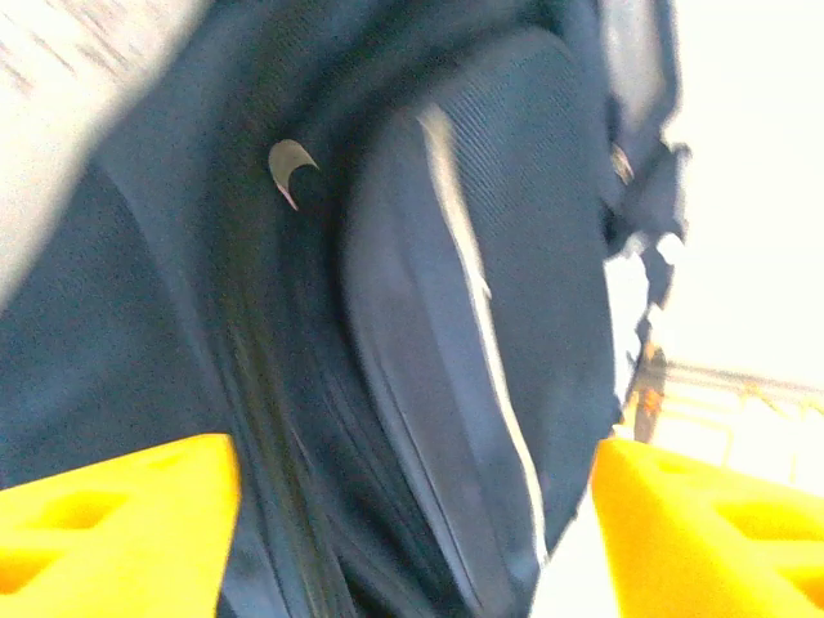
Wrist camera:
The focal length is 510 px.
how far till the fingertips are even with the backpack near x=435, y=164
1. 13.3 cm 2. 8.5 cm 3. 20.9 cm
2. 8.5 cm

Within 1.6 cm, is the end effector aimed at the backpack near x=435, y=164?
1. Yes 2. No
2. No

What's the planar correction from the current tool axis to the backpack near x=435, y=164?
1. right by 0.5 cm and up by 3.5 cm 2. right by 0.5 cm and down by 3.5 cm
1. right by 0.5 cm and up by 3.5 cm

